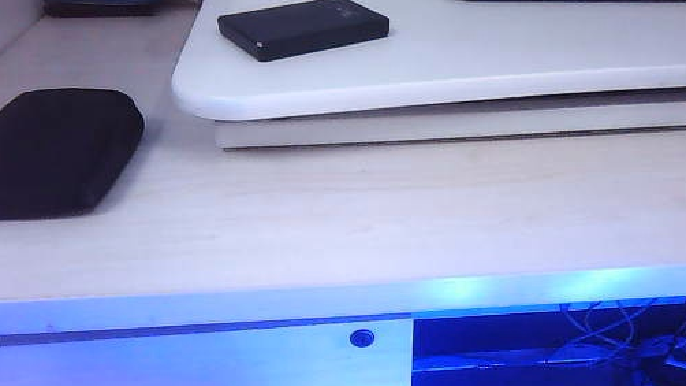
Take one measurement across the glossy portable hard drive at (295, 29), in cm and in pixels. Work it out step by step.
Actual span ≈ 12.5 cm
Edge pixels: (229, 40), (383, 15)
Span in pixels = √((383 − 229)² + (40 − 15)²) = 156 px
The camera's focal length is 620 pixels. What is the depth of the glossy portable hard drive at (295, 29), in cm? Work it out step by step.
Depth = focal length × actual span / span in pixels = 620 × 12.5 / 156 = 49.7 cm
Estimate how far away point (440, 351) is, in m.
1.337
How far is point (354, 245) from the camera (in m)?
0.385
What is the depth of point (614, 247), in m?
0.385
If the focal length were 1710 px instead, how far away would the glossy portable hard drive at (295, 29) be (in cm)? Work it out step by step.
Depth = focal length × actual span / span in pixels = 1710 × 12.5 / 156 = 137.0 cm
